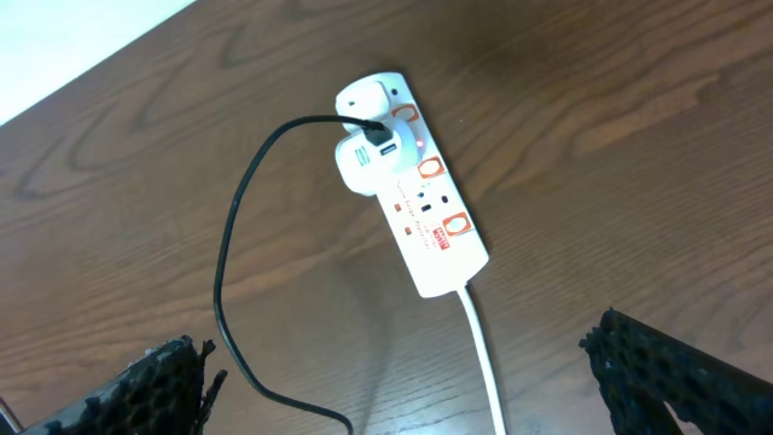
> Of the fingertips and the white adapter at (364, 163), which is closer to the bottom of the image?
The fingertips.
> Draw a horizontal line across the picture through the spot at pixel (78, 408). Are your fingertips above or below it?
Above.
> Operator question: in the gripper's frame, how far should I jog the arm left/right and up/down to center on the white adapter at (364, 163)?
1.7cm to the left / 2.3cm down.
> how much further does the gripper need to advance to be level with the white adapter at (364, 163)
Roughly 23.5cm.
